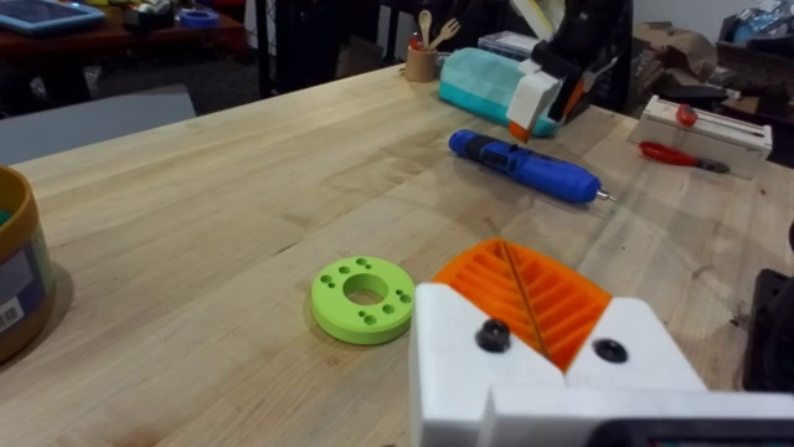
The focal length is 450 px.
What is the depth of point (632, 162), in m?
0.66
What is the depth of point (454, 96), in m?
0.75
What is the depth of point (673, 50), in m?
1.41
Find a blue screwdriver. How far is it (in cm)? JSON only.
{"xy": [527, 167], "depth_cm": 54.7}
